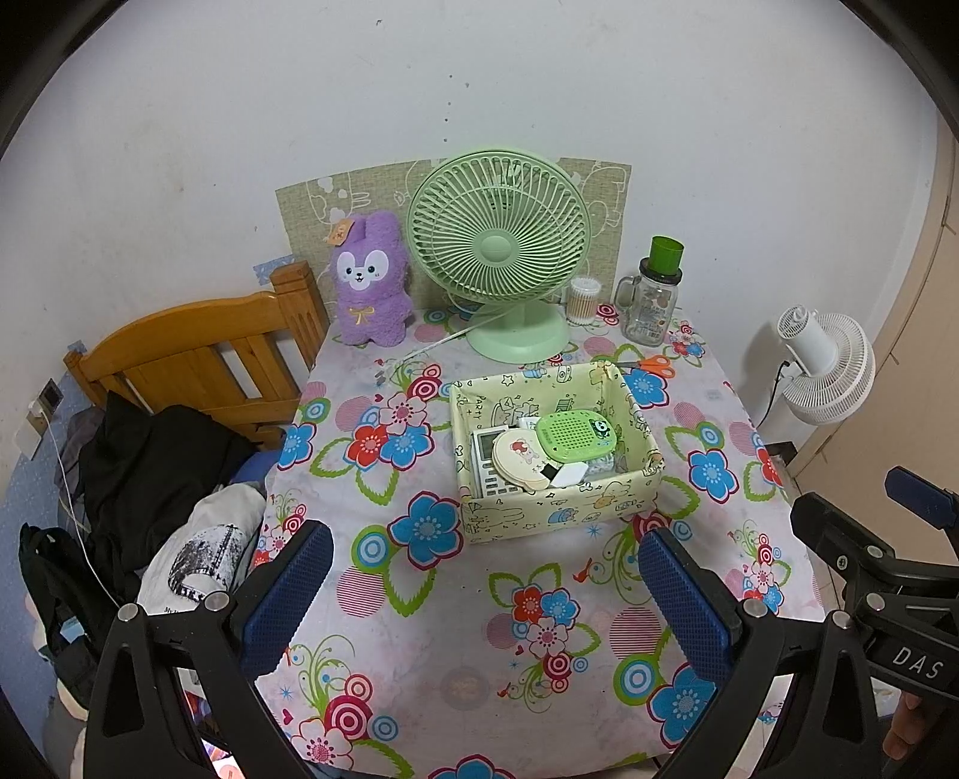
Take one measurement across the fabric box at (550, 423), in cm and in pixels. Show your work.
Physical size ≈ 17.7 cm
Edges: (541, 367), (568, 525)
Apparent size = √((568 − 541)² + (525 − 367)²) = 160 px
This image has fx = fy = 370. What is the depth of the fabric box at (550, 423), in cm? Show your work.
Distance from the camera = focal length × physical size ÷ apparent size = 370 × 17.7 ÷ 160 = 40.9 cm
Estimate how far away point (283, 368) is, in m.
0.735
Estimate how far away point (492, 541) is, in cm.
38.7
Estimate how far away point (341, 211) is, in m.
0.517
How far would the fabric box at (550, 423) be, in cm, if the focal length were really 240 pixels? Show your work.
Distance from the camera = focal length × physical size ÷ apparent size = 240 × 17.7 ÷ 160 = 26.6 cm
